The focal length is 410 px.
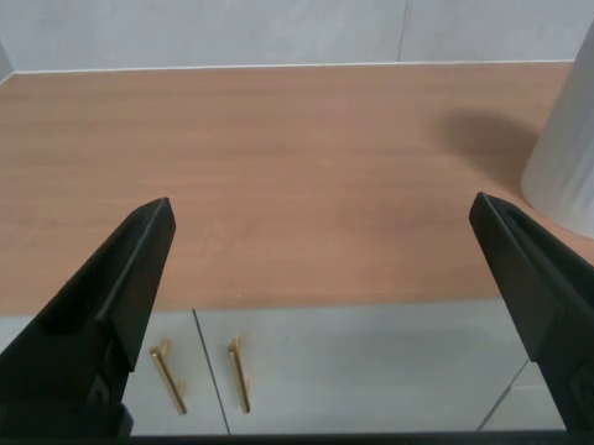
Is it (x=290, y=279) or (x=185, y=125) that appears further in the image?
(x=185, y=125)

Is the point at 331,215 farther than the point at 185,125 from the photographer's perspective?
No

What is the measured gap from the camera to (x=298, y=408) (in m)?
0.561

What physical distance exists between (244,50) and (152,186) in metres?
0.424

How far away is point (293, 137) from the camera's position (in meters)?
0.588

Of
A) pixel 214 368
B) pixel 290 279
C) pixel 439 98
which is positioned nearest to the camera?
pixel 290 279

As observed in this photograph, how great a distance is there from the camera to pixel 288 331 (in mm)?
415

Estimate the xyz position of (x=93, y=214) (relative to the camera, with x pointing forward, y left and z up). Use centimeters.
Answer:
(44.8, 22.6, 0.9)

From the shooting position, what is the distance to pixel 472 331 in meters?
0.438

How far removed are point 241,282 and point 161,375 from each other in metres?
0.158

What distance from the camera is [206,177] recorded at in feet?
1.657

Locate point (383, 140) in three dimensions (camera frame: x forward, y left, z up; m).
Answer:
(0.586, -0.122, 0.117)

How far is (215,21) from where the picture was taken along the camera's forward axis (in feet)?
2.466

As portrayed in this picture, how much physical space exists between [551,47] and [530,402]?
2.266 ft

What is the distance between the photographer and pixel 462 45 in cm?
81.9

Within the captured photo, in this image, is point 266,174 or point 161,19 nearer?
point 266,174

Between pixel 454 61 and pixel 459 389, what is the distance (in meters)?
0.638

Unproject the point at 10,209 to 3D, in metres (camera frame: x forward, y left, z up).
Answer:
(0.454, 0.323, 0.015)

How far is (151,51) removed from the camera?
0.776 metres

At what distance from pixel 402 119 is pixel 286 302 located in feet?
1.321

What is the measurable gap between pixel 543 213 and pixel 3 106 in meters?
0.800

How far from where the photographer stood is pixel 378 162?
0.540m

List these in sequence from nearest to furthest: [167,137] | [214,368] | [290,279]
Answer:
[290,279] < [214,368] < [167,137]
